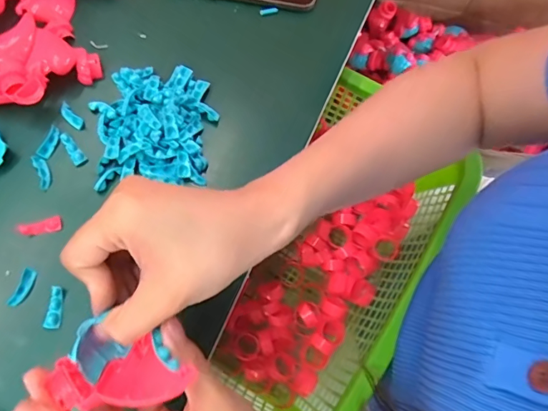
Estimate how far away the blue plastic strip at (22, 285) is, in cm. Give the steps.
Opposite edges: (33, 269), (13, 306)
Physical size ≈ 3.2 cm
Size in the image = √((33 - 13)² + (306 - 269)²) = 42 px
Focal length ≈ 460 px
Depth = focal length · physical size / size in the image = 460 · 3.2 / 42 = 35.0 cm
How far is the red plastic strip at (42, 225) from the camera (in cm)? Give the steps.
Opposite edges: (16, 231), (62, 220)
Physical size ≈ 3.6 cm
Size in the image = √((62 - 16)² + (231 - 220)²) = 47 px
Depth = focal length · physical size / size in the image = 460 · 3.6 / 47 = 35.2 cm
